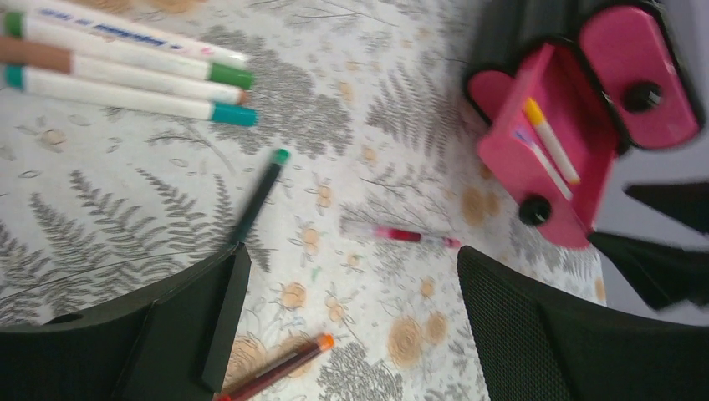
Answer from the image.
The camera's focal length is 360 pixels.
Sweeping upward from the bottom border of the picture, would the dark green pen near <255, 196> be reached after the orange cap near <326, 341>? yes
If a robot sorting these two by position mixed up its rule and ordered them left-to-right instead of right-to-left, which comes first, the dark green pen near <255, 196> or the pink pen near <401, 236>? the dark green pen
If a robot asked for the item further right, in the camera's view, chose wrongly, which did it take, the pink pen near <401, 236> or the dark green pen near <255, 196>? the dark green pen
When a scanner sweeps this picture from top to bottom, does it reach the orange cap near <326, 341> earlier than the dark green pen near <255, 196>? no
